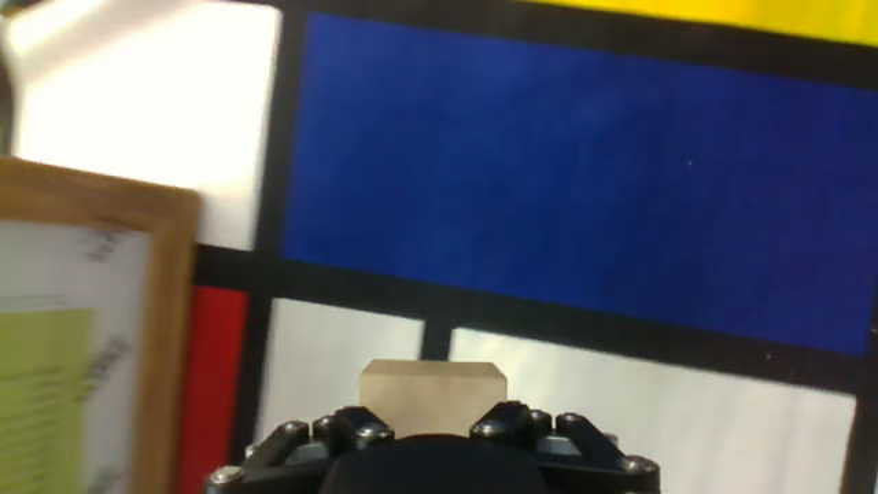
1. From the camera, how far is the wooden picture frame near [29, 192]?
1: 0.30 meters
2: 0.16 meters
1
